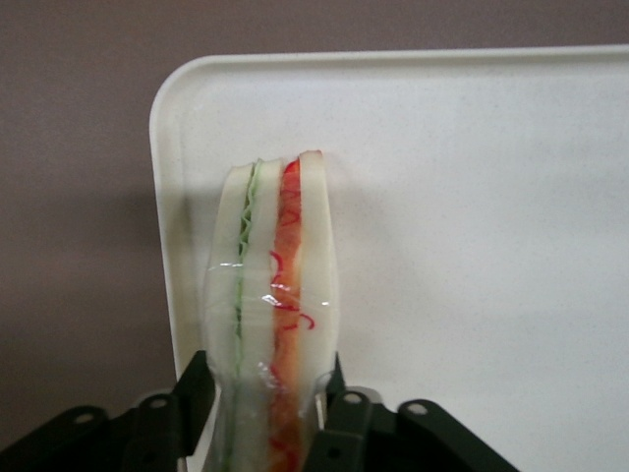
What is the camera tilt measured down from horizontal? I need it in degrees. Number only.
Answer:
79
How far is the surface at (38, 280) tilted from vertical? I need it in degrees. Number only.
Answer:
90
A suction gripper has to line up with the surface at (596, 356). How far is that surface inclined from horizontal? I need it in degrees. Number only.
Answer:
0
